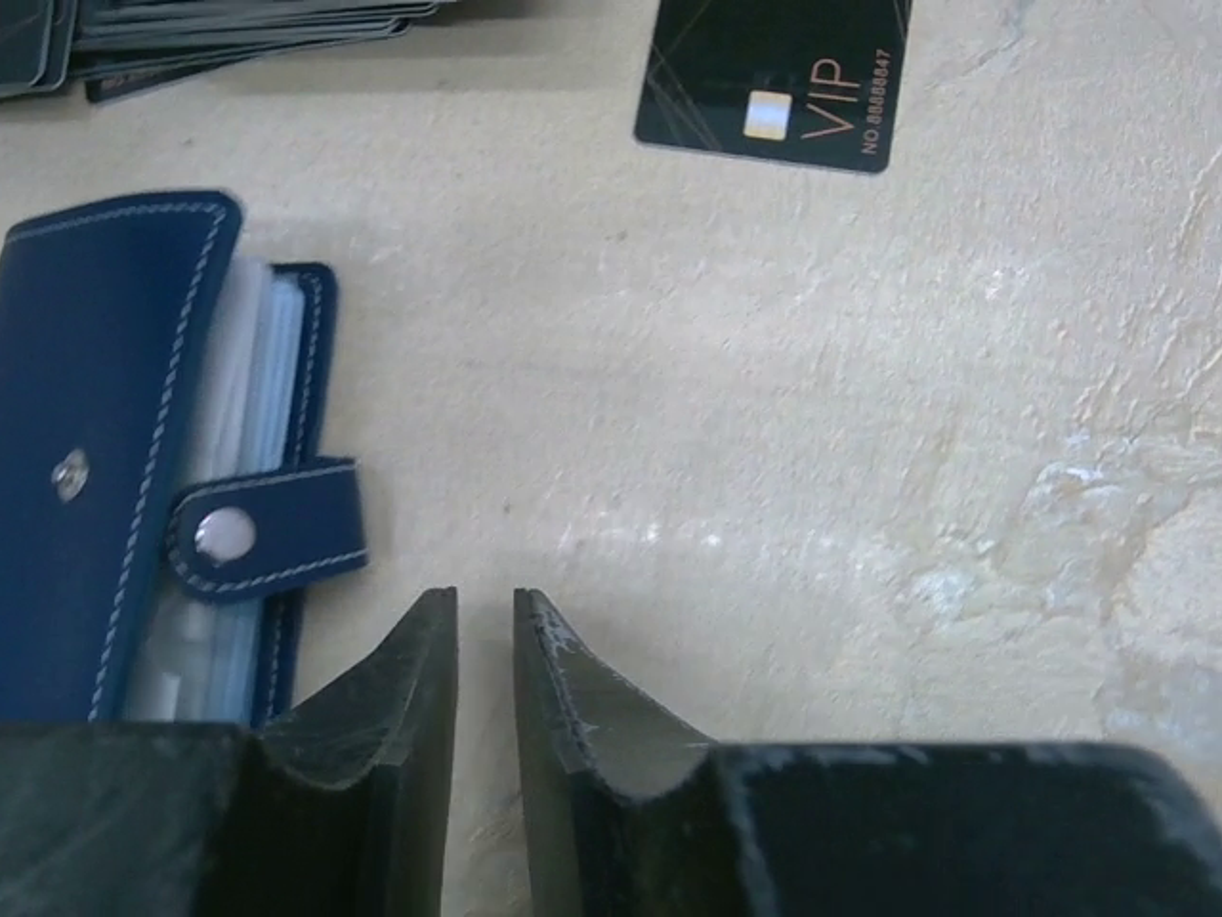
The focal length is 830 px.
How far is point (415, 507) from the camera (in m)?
0.17
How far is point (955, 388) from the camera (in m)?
0.16
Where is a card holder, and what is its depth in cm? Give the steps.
Pixel: (71, 516)
Edges: (132, 659), (138, 195)
Size in the image = √((138 − 132)² + (659 − 195)²) = 464 px
Physical size ≈ 8.1 cm
Depth = focal length × physical size ÷ size in the image = 830 × 8.1 ÷ 464 = 14.5 cm
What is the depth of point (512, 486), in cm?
17.0
